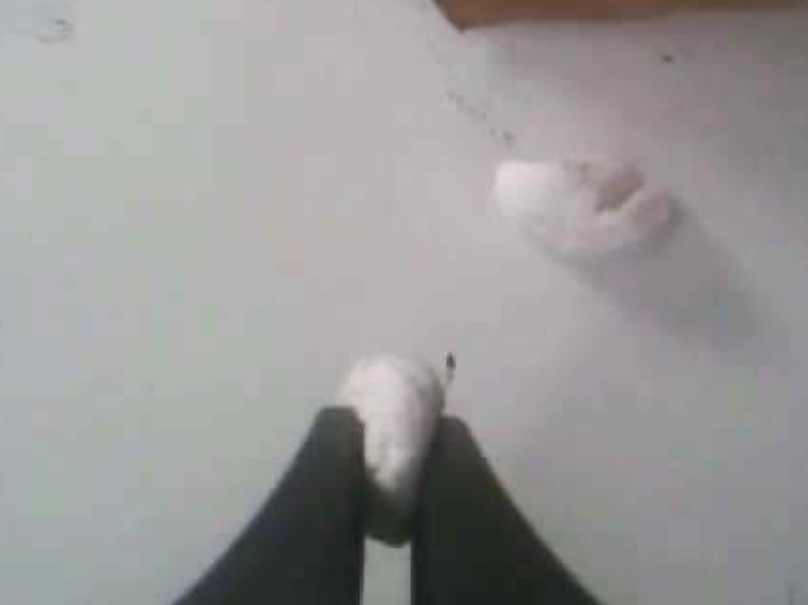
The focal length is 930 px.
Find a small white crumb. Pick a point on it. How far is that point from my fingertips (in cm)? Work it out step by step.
Where the fingertips would meet: pixel (388, 482), depth ≈ 12.0 cm
Small white crumb: pixel (587, 210), depth ≈ 16.3 cm
Forward = object depth − fingertip depth = 16.3 − 12.0 = 4.3 cm
Right of the fingertips ≈ 3.5 cm
Down from the fingertips ≈ -3.6 cm
Distance = √(forward² + right² + down²) = √(4.3² + 3.5² + (-3.6)²) = 6.6 cm
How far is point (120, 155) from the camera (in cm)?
17.0
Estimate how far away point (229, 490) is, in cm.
17.1
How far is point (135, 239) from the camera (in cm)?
17.1
